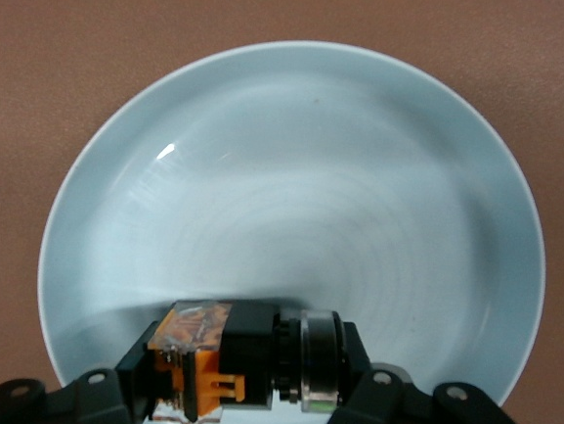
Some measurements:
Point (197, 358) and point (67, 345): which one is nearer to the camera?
Point (197, 358)
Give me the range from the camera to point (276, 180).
145 millimeters
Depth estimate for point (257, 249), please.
151 millimeters
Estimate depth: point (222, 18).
135 millimeters
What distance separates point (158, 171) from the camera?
141 millimeters
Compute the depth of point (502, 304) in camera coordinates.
152 millimeters
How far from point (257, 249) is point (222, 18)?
87 millimeters
